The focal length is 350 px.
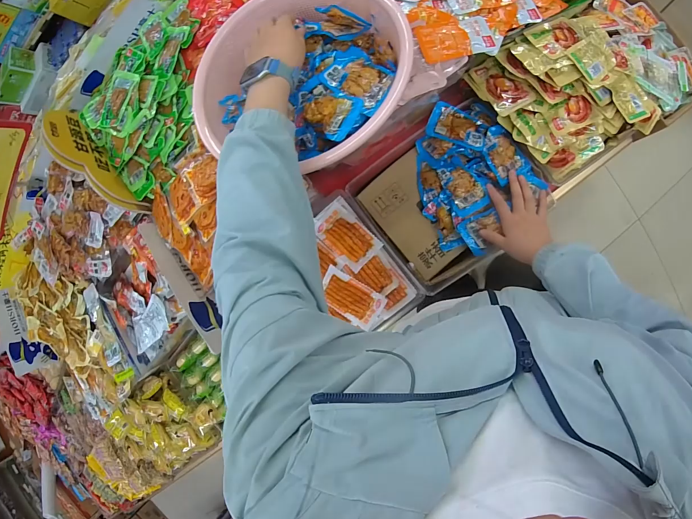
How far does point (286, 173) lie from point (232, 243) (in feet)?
0.292

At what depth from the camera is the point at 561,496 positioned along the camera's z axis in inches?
5.01

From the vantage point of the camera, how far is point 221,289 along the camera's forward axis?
0.992 ft

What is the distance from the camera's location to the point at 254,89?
37.7 centimetres

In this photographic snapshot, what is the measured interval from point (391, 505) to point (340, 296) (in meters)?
0.482

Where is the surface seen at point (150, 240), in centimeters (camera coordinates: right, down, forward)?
(-38.7, -4.7, 61.2)

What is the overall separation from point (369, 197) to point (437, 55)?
28.8 centimetres

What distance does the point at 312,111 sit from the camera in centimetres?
43.1

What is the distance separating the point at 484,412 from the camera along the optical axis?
0.658 feet

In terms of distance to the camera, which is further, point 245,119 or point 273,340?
point 245,119

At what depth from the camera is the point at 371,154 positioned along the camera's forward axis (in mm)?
631

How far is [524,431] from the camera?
0.177 m

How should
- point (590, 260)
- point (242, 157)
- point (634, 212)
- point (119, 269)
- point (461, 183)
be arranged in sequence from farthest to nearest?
point (634, 212)
point (119, 269)
point (461, 183)
point (590, 260)
point (242, 157)

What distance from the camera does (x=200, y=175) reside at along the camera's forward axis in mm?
524

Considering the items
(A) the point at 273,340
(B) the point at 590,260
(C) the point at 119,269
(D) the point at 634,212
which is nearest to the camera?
(A) the point at 273,340

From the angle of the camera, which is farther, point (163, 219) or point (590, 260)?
point (163, 219)

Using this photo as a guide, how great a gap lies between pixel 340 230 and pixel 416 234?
5.52 inches

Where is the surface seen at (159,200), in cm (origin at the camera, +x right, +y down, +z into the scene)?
(-35.4, -11.7, 58.8)

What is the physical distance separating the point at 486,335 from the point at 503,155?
15.92 inches

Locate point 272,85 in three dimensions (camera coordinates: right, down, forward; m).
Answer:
(-0.093, -0.205, 0.371)

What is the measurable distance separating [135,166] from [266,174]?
453 mm

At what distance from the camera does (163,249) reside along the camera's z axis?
0.620m
